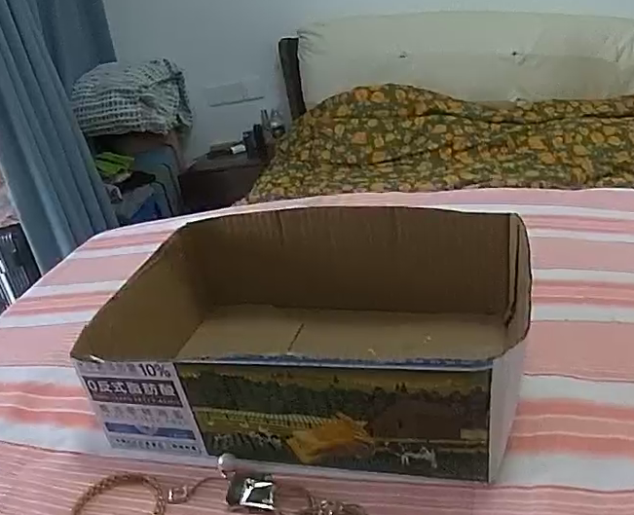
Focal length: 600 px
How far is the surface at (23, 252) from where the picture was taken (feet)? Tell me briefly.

The surface at (23, 252) sits about 6.2 ft away.

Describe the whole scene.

An open, empty cardboard box sits on a pink and white striped cloth, with some jewelry lying in front of it. Behind it is a bed with a pale headboard and a green and orange patterned cover. A blue curtain hangs on the left, near a stack of belongings and a dark bedside table.

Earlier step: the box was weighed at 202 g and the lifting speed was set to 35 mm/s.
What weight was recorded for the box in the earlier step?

202 g

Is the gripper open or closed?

Can't tell, no gripper is visible.

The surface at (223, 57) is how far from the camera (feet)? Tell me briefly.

8.6 ft, roughly.

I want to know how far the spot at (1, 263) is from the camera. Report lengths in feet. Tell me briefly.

Roughly 6.2 ft.

